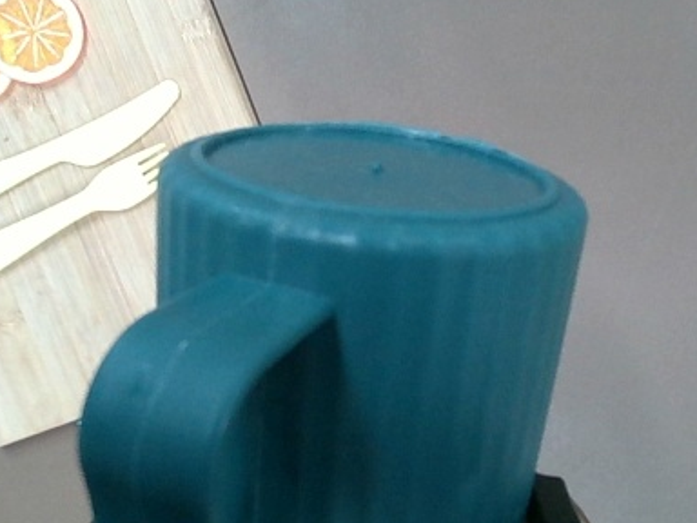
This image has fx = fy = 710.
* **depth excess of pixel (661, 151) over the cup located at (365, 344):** 29 centimeters.
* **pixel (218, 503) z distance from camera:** 9 centimeters.
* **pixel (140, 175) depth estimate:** 41 centimeters.
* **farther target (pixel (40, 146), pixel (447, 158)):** Pixel (40, 146).
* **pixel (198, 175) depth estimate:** 11 centimeters.
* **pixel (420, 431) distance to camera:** 11 centimeters.
